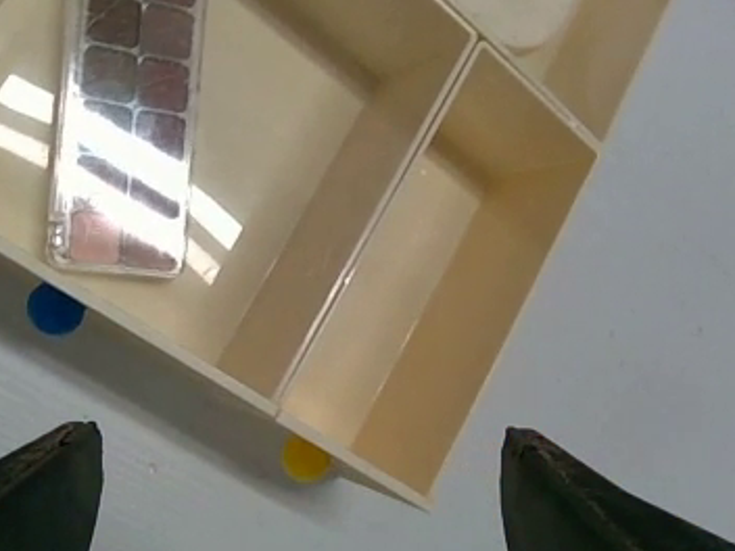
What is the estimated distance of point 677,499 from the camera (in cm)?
46.9

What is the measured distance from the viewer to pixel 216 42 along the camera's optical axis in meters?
0.345

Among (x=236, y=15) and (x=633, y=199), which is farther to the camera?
(x=633, y=199)

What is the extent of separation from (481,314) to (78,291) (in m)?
0.172

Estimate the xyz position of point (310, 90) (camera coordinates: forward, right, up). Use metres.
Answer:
(0.364, -0.025, 0.080)

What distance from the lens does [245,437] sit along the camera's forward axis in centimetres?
34.5

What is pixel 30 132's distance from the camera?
0.306 metres

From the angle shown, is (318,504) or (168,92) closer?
(168,92)

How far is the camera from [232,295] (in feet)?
1.123

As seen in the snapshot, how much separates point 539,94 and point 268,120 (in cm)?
11.2

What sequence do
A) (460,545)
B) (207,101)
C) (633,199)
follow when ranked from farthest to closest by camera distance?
(633,199) → (460,545) → (207,101)

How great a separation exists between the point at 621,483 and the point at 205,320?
0.833 ft

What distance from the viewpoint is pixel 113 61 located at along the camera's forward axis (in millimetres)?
316

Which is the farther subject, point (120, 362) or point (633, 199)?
point (633, 199)

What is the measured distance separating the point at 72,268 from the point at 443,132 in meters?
0.181

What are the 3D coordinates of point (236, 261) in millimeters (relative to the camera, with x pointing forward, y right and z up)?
(343, -55, 5)

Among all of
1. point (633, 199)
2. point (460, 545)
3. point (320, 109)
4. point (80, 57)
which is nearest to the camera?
point (80, 57)

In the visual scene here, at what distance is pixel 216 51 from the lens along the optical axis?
34.4 cm

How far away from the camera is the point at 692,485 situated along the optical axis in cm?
47.5

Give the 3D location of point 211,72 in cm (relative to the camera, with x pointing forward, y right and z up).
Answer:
(34.3, -6.4, 8.3)

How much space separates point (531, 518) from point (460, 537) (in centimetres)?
28.8

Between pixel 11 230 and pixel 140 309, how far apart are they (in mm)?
56

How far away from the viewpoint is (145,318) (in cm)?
32.3
